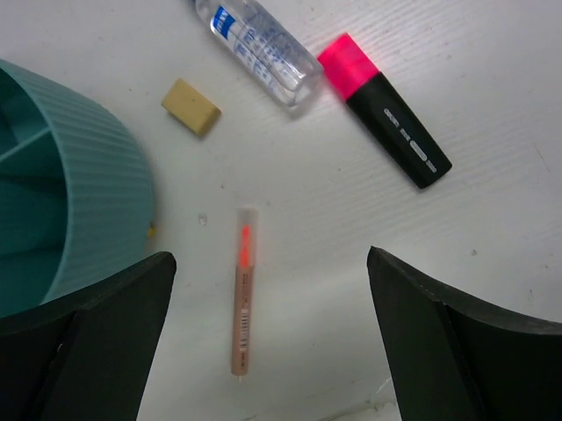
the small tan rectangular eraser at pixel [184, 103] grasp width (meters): 0.02
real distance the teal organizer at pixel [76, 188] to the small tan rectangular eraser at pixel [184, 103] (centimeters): 10
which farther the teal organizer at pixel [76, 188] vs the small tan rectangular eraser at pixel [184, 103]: small tan rectangular eraser
